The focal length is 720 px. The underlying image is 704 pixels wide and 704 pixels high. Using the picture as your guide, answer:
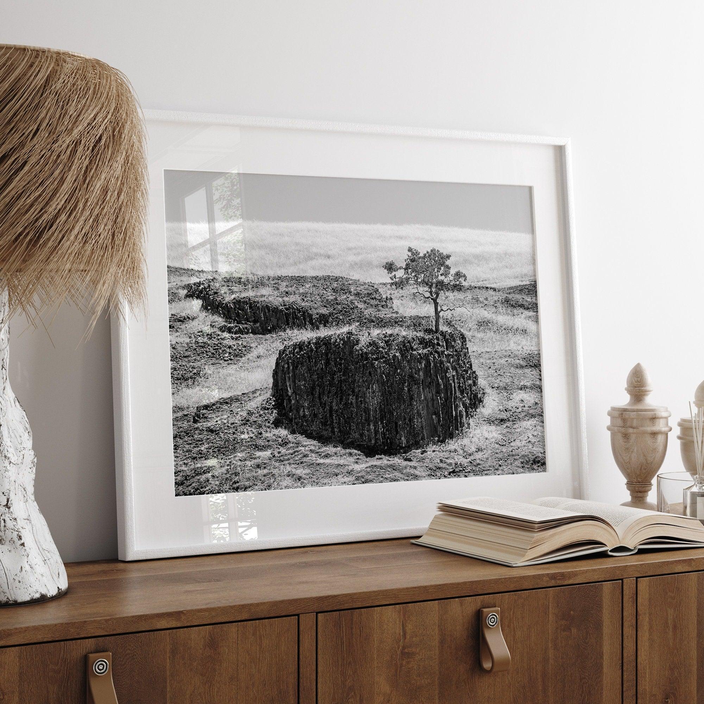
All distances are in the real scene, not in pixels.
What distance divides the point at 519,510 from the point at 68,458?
0.78m

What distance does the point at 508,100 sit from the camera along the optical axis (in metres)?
1.54

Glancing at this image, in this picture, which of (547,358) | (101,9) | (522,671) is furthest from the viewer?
(547,358)

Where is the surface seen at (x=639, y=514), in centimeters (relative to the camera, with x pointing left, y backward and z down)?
(-49, -122, 28)

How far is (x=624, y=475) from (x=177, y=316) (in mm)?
962

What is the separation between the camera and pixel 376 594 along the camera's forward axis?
3.27 feet

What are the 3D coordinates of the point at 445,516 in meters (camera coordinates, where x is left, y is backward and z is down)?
(-0.17, -1.29, 0.30)

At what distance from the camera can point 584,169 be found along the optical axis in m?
1.59

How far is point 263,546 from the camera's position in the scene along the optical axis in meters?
1.29

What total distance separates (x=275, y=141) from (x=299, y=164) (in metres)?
0.06

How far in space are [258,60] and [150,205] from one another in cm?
36

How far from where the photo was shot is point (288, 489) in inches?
52.3

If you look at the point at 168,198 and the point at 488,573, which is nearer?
the point at 488,573

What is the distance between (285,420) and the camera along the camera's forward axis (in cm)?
134

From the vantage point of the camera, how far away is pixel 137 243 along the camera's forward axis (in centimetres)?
99

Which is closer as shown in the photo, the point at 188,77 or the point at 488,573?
the point at 488,573

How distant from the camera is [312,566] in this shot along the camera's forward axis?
1.16m

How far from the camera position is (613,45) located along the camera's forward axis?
1619 millimetres

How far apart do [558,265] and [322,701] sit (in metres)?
0.99

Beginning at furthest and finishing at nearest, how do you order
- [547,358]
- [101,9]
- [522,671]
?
1. [547,358]
2. [101,9]
3. [522,671]

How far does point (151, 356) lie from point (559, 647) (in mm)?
819

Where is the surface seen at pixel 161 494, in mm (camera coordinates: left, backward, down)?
(332, -1253, 248)
